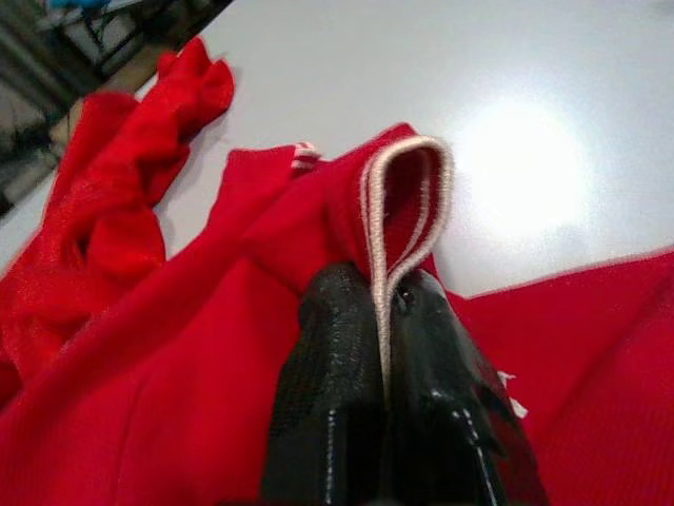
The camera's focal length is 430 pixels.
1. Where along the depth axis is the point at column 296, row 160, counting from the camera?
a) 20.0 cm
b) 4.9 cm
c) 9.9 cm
a) 20.0 cm
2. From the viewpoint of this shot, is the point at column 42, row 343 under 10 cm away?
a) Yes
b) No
b) No
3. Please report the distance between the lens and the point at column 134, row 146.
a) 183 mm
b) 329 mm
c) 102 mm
b) 329 mm
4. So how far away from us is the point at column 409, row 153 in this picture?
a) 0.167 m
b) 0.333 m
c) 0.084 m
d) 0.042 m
c) 0.084 m
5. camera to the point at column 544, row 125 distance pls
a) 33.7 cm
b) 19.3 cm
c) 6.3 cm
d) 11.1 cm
b) 19.3 cm
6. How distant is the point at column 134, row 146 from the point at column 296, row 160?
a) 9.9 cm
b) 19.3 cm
b) 19.3 cm
